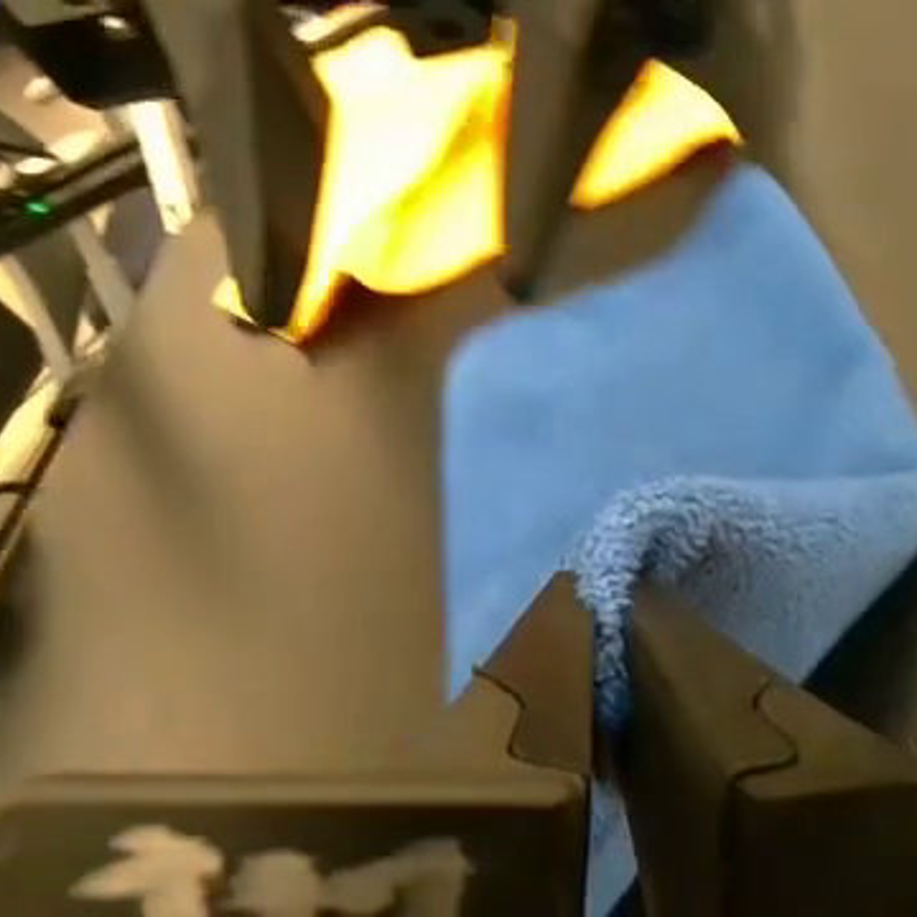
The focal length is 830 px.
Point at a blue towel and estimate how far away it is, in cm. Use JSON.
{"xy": [691, 449], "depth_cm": 24.0}
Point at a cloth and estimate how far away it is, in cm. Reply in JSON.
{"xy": [406, 217], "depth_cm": 38.7}
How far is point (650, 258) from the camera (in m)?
0.311
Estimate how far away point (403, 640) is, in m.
0.248
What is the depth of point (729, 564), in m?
0.127
